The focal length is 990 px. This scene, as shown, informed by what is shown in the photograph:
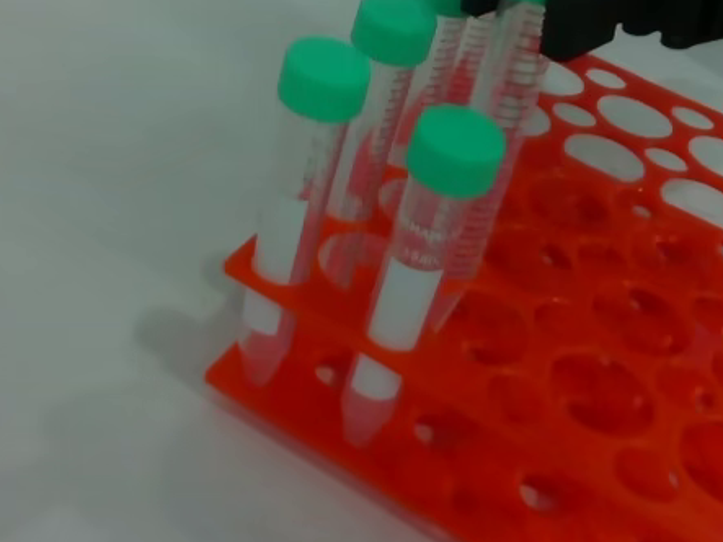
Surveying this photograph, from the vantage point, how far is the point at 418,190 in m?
0.222

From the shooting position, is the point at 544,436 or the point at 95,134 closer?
the point at 544,436

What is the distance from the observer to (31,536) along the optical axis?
0.255 meters

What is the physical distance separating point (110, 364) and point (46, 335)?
0.073ft

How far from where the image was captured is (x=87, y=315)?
31.3 centimetres

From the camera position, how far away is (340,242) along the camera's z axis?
11.03 inches

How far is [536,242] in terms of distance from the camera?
306mm

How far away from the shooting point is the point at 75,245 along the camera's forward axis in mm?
334

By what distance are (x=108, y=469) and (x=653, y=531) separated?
0.509ft

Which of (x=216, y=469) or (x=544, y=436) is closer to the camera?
(x=544, y=436)

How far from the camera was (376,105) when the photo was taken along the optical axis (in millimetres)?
263

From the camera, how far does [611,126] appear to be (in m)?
0.363

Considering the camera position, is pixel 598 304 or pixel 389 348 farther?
pixel 598 304

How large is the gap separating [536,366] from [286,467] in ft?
0.261

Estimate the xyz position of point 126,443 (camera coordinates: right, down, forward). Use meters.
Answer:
(-0.067, 0.049, 0.282)

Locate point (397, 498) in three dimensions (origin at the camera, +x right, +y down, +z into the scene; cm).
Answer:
(1.0, 6.5, 28.2)

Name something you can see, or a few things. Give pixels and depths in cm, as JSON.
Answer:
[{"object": "held tube", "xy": [510, 71], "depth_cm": 26.5}]

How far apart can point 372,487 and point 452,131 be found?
120 mm
